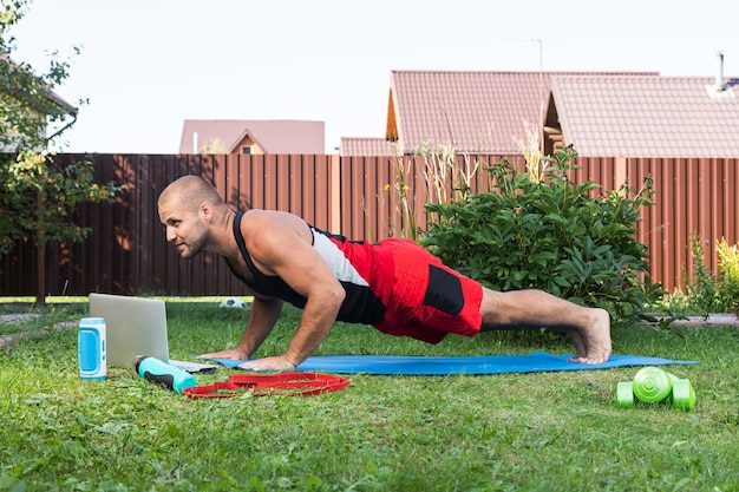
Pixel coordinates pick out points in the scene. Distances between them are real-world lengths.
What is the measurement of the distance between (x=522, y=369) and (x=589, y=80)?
1240cm

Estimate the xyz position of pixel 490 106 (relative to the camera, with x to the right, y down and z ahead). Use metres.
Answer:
(2.97, -3.42, 22.77)

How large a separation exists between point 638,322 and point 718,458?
3099 millimetres

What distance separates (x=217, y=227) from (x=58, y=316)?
244 centimetres

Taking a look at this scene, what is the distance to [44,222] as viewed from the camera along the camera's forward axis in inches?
348

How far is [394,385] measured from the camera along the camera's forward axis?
11.8 feet

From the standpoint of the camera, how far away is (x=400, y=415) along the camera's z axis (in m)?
2.78

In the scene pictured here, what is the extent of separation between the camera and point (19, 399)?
3027 millimetres

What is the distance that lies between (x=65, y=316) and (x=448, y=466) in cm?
480

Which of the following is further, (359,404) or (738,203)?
(738,203)

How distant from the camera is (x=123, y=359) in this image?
4.03 metres

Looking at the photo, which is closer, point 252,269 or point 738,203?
point 252,269

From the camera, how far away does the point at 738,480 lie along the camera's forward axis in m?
2.13

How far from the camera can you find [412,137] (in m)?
20.7

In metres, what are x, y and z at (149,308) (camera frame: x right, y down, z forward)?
(-0.94, 0.27, 3.97)

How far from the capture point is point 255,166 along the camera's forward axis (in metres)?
9.70

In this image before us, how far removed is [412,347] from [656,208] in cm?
562

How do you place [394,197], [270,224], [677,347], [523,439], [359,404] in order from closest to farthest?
[523,439], [359,404], [270,224], [677,347], [394,197]

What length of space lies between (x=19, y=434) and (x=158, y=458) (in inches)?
17.7

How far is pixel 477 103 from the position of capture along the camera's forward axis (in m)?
22.8

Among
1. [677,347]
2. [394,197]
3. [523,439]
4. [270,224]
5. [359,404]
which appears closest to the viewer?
[523,439]

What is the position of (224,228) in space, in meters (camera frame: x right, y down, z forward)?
(-0.60, -0.07, 3.87)

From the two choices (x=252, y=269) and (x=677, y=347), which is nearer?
(x=252, y=269)
